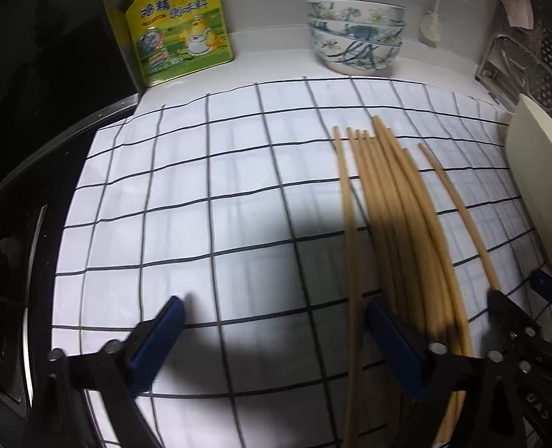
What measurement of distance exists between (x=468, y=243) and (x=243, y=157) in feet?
0.589

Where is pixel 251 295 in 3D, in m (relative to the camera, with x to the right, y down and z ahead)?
(-0.013, 0.038, 0.119)

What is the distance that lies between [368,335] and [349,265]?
0.040m

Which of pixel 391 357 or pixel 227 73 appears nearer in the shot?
pixel 391 357

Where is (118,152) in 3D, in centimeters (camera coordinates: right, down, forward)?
(-14.2, -6.6, 17.1)

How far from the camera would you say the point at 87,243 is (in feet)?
0.427

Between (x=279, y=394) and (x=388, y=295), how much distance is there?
79 millimetres

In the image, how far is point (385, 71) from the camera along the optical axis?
9.96 inches

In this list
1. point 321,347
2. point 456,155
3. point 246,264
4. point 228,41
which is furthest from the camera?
point 228,41

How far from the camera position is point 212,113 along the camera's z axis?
0.185 m

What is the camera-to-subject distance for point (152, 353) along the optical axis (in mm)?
69

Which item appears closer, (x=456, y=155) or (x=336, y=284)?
(x=336, y=284)

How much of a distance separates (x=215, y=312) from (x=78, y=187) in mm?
169

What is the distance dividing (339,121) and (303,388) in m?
0.195

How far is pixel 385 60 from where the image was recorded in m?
0.200

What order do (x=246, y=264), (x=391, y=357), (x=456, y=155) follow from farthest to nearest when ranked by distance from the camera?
(x=456, y=155)
(x=246, y=264)
(x=391, y=357)

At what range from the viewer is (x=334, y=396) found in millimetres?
91

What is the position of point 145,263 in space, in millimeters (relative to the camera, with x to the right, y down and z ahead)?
(-80, 24, 127)

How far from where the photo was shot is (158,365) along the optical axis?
2.83 inches

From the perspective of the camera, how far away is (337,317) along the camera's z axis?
0.112 metres

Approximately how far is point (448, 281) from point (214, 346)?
143 millimetres

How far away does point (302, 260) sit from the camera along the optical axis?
12.8 centimetres
